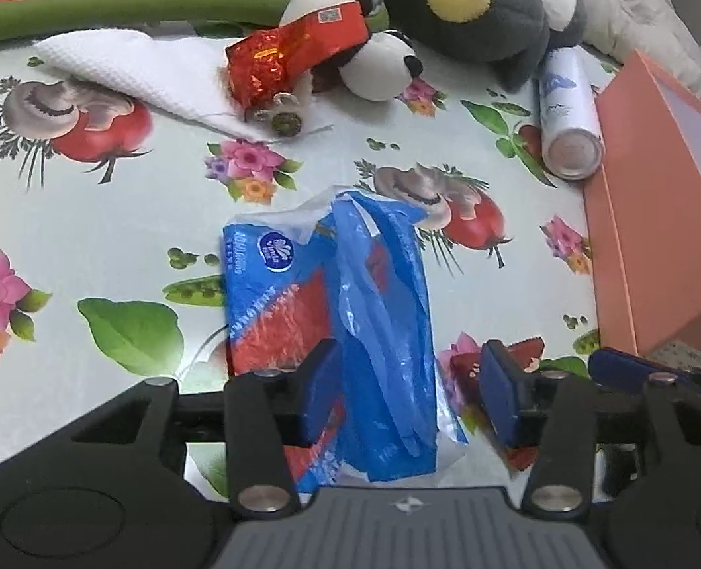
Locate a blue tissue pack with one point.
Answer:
[346, 310]

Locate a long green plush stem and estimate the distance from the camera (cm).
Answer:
(49, 13), 25.6 cm

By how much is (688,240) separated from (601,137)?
16.3 centimetres

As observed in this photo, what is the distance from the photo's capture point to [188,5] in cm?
31.5

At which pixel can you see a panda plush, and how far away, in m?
[380,69], 0.321 m

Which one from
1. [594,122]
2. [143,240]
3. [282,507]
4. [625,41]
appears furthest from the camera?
[625,41]

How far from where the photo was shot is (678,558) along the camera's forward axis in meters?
0.042

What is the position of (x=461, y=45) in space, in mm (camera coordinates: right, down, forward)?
(98, -217, 406)

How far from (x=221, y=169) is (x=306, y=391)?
203 millimetres

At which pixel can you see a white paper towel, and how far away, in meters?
[147, 69], 0.277 meters

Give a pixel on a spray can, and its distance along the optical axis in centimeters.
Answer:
(568,112), 39.9 centimeters

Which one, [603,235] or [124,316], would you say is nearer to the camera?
[124,316]

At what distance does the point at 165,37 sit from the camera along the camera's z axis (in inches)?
12.53

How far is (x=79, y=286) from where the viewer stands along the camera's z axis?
0.207 m

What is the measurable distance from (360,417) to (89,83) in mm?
262

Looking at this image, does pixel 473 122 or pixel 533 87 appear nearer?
pixel 473 122

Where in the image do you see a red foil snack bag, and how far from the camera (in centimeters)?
(294, 52), 28.5 centimeters

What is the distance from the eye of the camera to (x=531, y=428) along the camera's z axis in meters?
0.101

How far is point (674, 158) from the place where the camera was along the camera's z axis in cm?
30.4

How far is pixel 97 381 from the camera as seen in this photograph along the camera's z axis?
190 mm

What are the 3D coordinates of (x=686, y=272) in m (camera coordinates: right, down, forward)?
(0.207, -0.003, 0.258)

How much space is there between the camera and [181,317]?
221 millimetres

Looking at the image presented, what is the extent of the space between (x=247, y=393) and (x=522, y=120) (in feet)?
1.450
